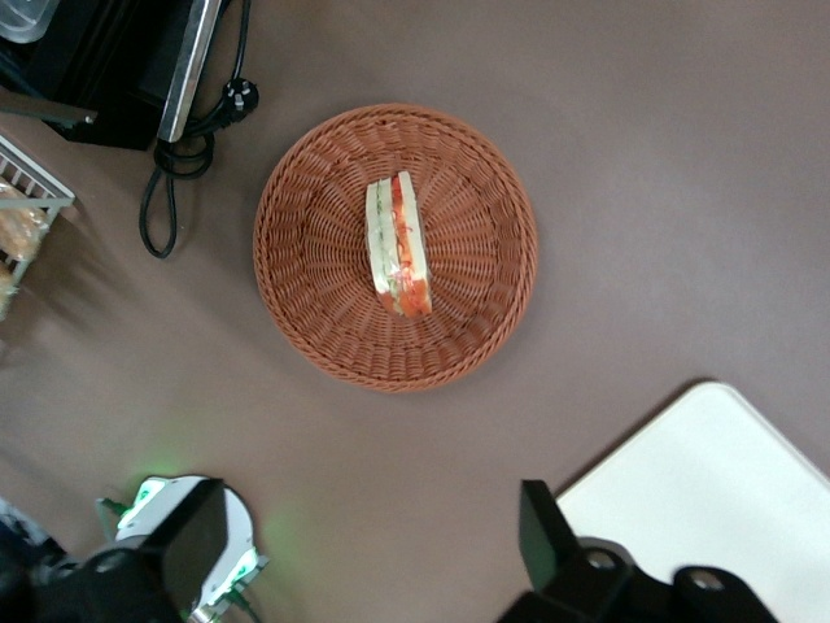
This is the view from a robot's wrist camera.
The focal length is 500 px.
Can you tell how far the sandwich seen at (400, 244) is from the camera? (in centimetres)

47.2 cm.

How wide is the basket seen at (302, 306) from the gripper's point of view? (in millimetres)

290 mm.

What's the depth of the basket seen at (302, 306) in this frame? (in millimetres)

560 mm.

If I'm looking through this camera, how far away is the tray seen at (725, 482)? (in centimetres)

58.0 cm.

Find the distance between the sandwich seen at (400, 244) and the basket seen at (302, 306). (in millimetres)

153 mm.

